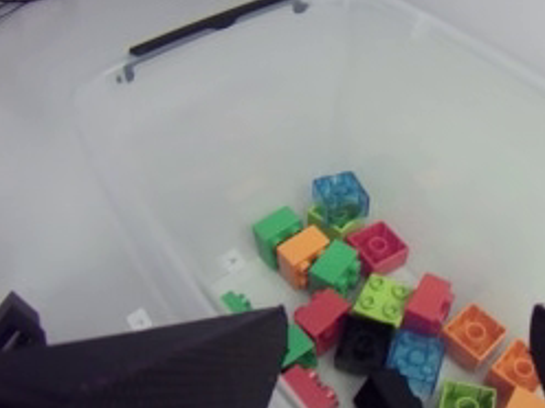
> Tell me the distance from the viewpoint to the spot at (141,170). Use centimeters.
Depth: 28.2 cm.
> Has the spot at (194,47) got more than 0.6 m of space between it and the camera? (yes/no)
No.
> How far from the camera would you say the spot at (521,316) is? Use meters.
The camera is 0.270 m from the spot at (521,316).
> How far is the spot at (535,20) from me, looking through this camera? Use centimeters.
46.0 cm.
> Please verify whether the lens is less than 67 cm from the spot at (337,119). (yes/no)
Yes.
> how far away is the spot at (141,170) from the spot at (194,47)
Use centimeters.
It comes to 7.5 cm.
